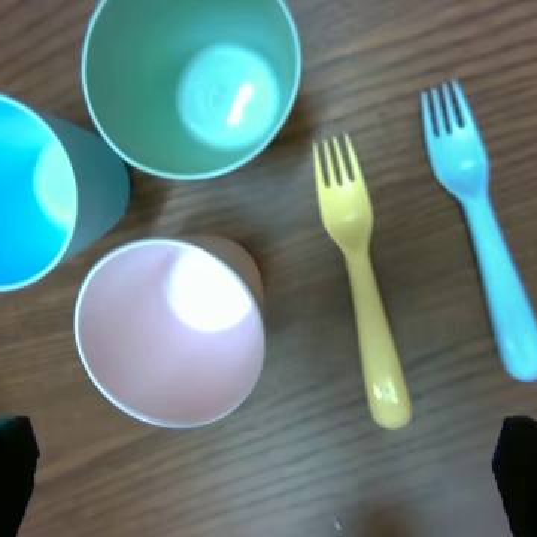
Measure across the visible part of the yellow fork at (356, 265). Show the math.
Real size ≈ 15.8 cm
Endpoints: (331, 139), (389, 427)
Size in pixels = √((389 − 331)² + (427 − 139)²) = 294 px
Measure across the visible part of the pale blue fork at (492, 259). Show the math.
Real size ≈ 15.8 cm
Endpoints: (435, 86), (533, 381)
Size in pixels = √((533 − 435)² + (381 − 86)²) = 311 px
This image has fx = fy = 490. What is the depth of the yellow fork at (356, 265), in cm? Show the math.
Depth = focal length × real size / size in pixels = 490 × 15.8 / 294 = 26.3 cm
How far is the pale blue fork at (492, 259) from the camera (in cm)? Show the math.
Depth = focal length × real size / size in pixels = 490 × 15.8 / 311 = 24.9 cm
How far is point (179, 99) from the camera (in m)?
0.25
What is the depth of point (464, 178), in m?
0.23
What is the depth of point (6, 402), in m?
0.30
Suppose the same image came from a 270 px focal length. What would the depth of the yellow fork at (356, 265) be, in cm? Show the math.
Depth = focal length × real size / size in pixels = 270 × 15.8 / 294 = 14.5 cm
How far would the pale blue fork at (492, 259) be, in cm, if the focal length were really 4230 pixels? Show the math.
Depth = focal length × real size / size in pixels = 4230 × 15.8 / 311 = 214.9 cm
